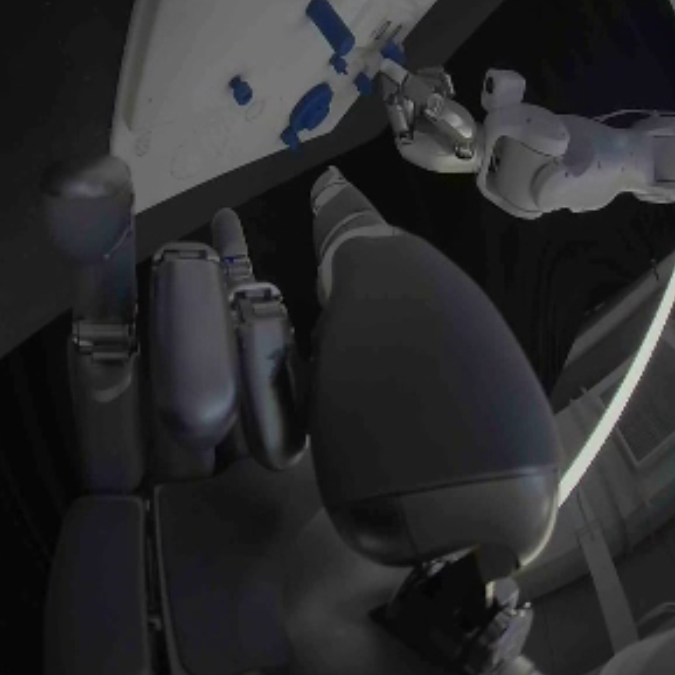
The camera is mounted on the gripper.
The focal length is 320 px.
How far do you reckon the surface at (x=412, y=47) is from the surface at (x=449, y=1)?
~8.7 cm

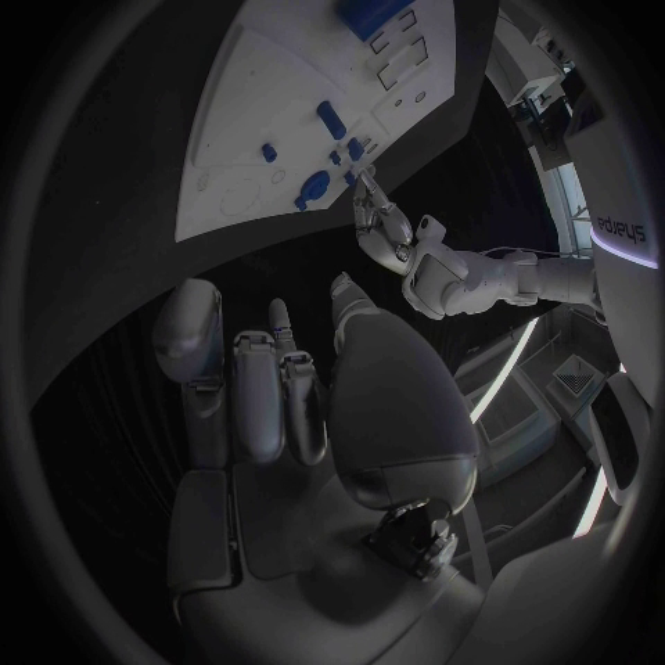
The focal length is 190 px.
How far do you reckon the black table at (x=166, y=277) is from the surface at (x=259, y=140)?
~23.6 cm

